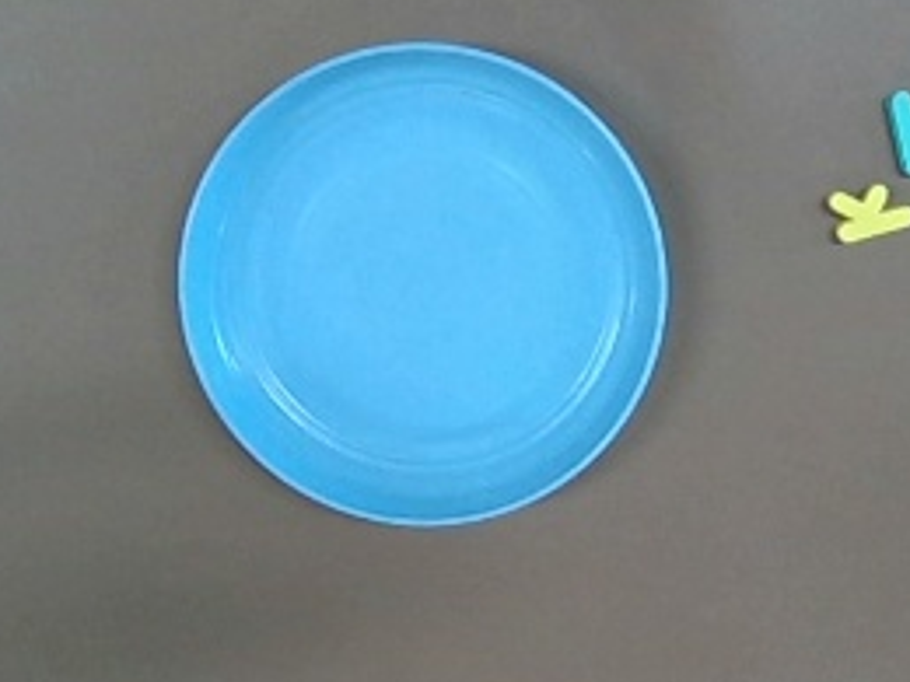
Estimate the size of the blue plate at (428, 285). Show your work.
Actual size ≈ 20.0 cm
Opposite edges: (176, 285), (670, 285)
Size in pixels = 670 − 176 = 494 px
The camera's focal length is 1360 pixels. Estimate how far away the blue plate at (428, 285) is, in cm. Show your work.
Distance = focal length × actual size ÷ size in pixels = 1360 × 20.0 ÷ 494 = 55.1 cm
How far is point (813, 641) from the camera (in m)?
0.597
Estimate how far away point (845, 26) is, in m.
0.561
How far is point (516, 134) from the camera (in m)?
0.560
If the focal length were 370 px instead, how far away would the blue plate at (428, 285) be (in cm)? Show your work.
Distance = focal length × actual size ÷ size in pixels = 370 × 20.0 ÷ 494 = 15.0 cm
